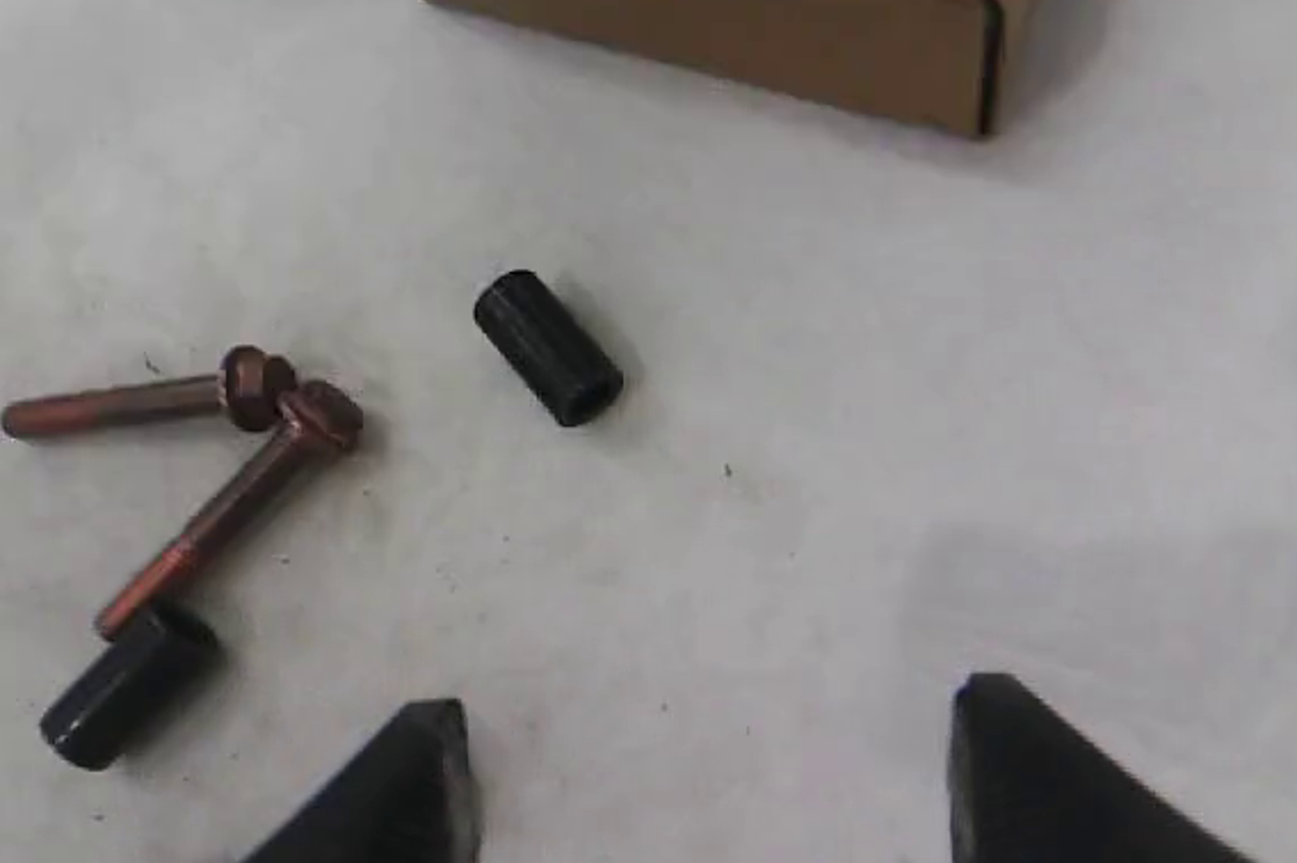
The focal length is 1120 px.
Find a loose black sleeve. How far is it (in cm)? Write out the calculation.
Location: (549, 350)
Endpoints: (493, 281), (602, 411)
Size in pixels = √((602 − 493)² + (411 − 281)²) = 170 px
Real size ≈ 3.8 cm
Depth = focal length × real size ÷ size in pixels = 1120 × 3.8 ÷ 170 = 25.0 cm
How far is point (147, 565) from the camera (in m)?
0.257
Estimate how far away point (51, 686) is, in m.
0.260
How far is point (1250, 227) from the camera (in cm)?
23.5
